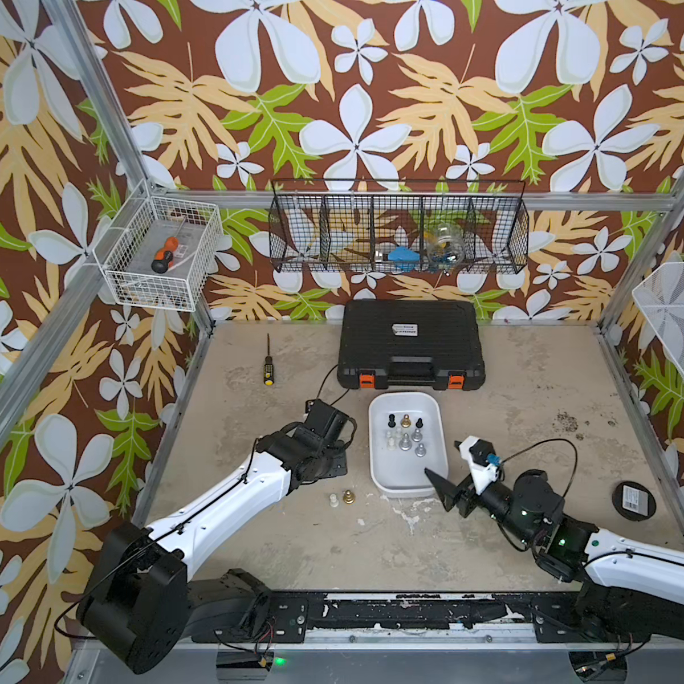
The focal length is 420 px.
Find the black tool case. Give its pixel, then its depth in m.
(403, 342), 1.107 m
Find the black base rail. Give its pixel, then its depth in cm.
(424, 617), 76.5 cm
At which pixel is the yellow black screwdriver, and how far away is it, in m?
(268, 364), 1.112 m
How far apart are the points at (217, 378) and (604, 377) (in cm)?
103.9
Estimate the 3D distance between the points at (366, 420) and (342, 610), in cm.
37.4
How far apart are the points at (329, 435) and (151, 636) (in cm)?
33.7
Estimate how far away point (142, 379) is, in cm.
95.0
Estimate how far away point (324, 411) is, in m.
0.665
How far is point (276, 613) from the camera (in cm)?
75.8
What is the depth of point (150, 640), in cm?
40.8
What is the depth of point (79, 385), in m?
0.738
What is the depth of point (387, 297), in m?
1.196
